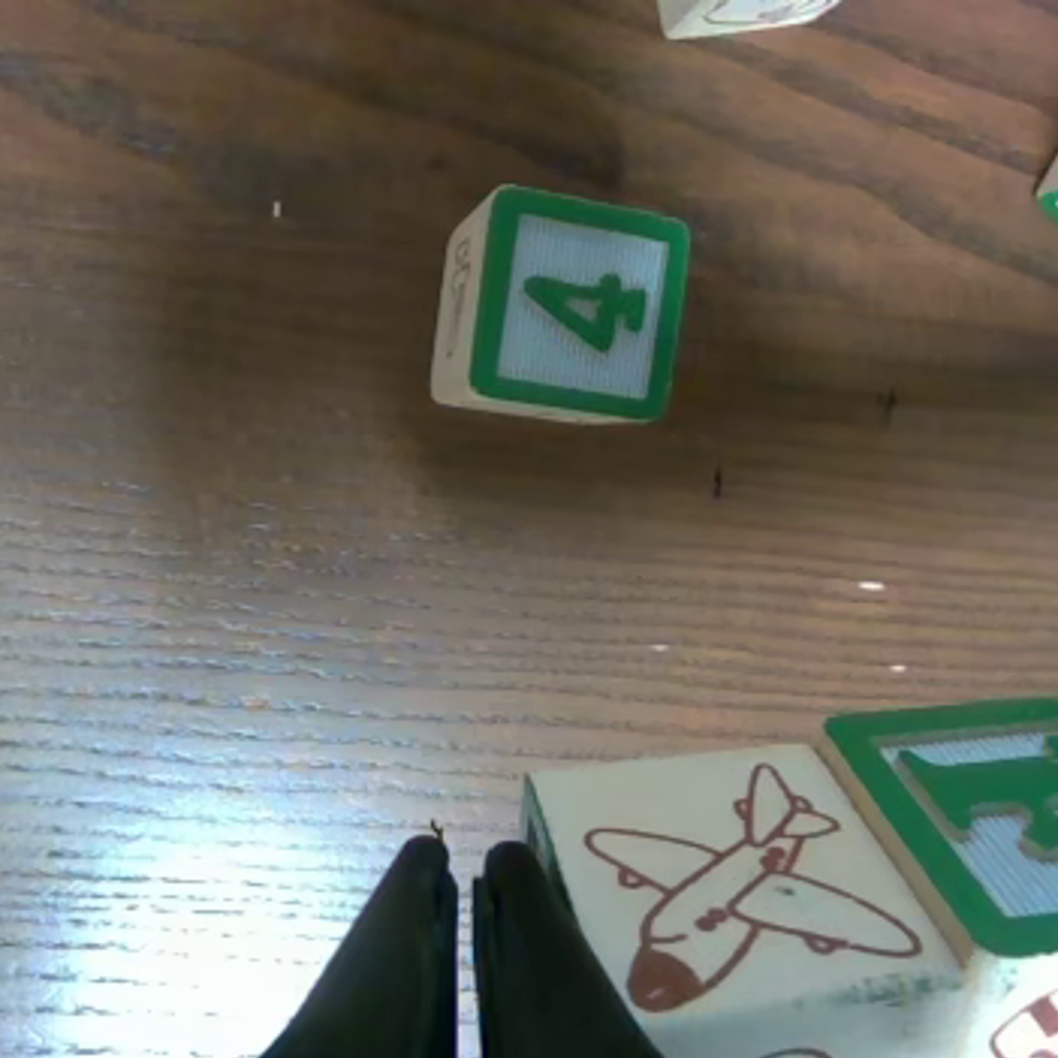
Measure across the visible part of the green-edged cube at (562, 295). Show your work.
Physical span ≈ 3.0 cm
Edges: (545, 418), (576, 201)
Span in the image = √((576 − 545)² + (418 − 201)²) = 219 px
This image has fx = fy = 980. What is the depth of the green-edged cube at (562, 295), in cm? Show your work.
Distance from the camera = focal length × physical span / span in the image = 980 × 3.0 / 219 = 13.4 cm
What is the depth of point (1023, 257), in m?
0.187
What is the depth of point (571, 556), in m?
0.173
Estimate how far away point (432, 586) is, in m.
0.168
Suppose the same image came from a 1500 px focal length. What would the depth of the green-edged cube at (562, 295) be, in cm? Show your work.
Distance from the camera = focal length × physical span / span in the image = 1500 × 3.0 / 219 = 20.5 cm
